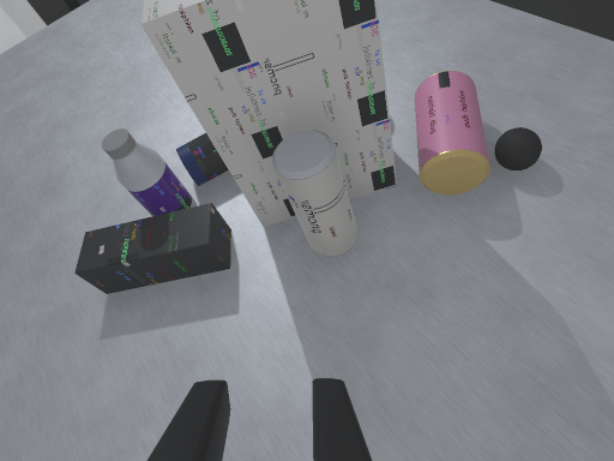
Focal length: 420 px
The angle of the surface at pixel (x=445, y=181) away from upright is 0 deg.
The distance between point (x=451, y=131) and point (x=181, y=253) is 291 mm.
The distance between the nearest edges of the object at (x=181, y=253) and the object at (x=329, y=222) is 90 mm.
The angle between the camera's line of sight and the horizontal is 54 deg.
